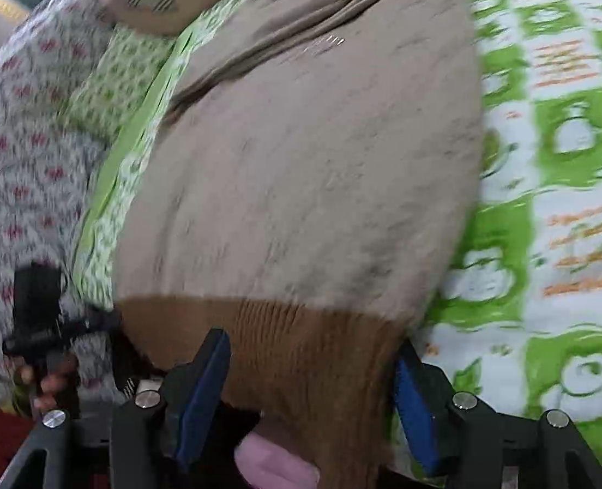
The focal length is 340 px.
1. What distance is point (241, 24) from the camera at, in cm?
41.6
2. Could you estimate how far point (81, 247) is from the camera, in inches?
22.3
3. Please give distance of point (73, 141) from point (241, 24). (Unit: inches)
23.8
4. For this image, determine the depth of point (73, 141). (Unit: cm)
71.8
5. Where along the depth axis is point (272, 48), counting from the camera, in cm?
33.6
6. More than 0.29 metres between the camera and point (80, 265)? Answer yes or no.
Yes.
